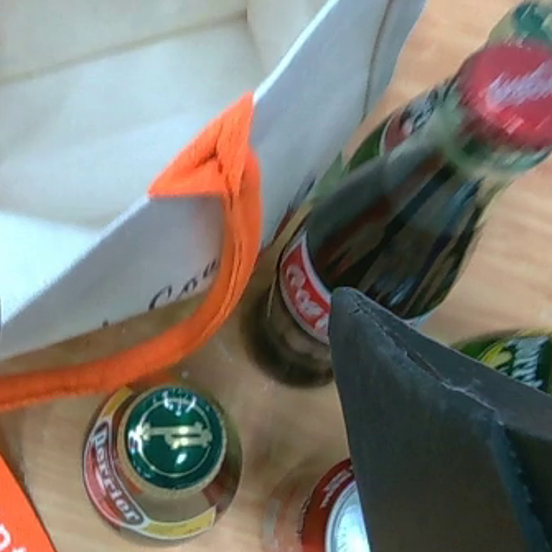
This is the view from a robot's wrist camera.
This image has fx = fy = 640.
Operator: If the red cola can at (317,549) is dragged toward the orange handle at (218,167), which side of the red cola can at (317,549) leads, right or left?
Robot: Left
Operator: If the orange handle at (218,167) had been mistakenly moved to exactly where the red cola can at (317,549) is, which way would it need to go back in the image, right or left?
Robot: Left
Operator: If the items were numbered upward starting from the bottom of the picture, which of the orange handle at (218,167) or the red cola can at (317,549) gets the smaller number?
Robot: The red cola can
